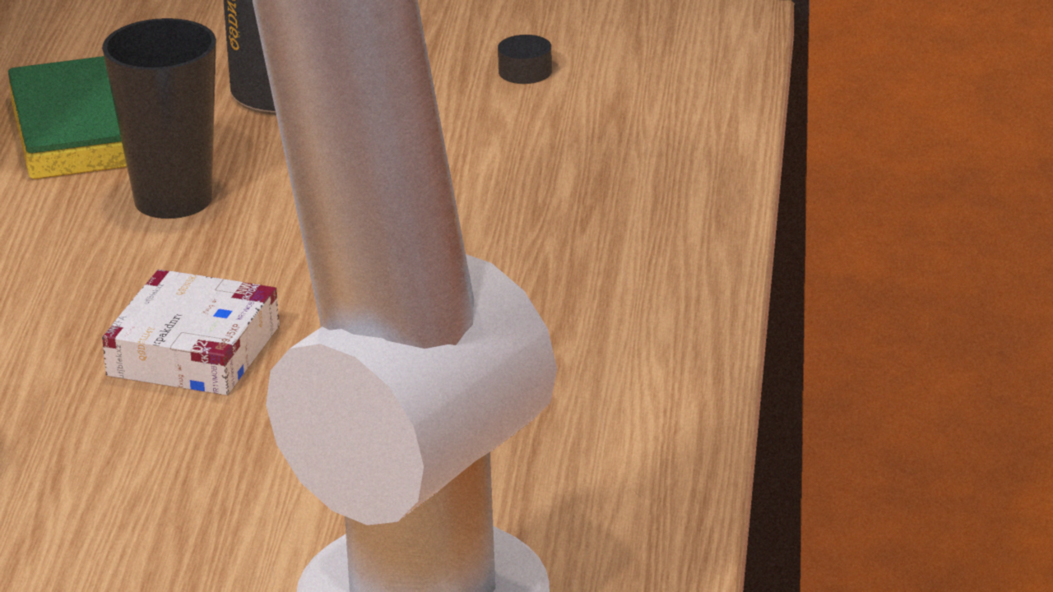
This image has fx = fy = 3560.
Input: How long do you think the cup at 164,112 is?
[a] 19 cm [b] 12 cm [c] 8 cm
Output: [b] 12 cm
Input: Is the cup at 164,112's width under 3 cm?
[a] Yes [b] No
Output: [b] No
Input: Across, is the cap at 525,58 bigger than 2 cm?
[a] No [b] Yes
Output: [b] Yes
